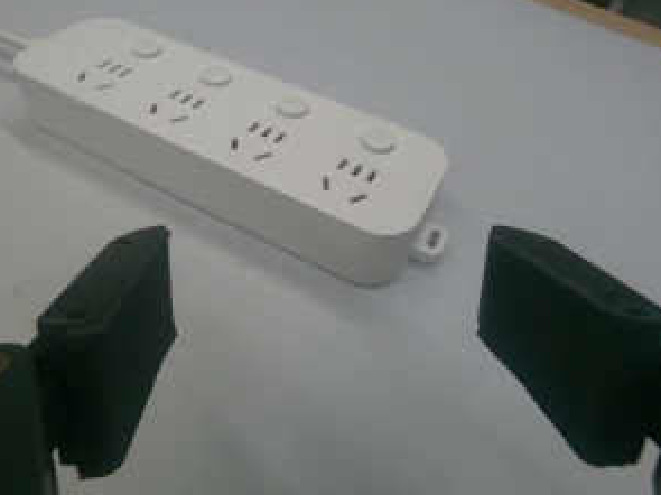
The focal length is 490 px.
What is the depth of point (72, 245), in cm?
19.7
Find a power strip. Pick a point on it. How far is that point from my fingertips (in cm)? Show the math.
Where the fingertips would meet: pixel (310, 263), depth ≈ 11.2 cm
Power strip: pixel (321, 175), depth ≈ 18.9 cm
Forward = object depth − fingertip depth = 18.9 − 11.2 = 7.7 cm
Right of the fingertips ≈ 1.0 cm
Down from the fingertips ≈ -2.8 cm
Straight-line distance = √(forward² + right² + down²) = √(7.7² + 1.0² + (-2.8)²) = 8.3 cm
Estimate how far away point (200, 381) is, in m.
0.16
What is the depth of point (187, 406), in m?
0.16
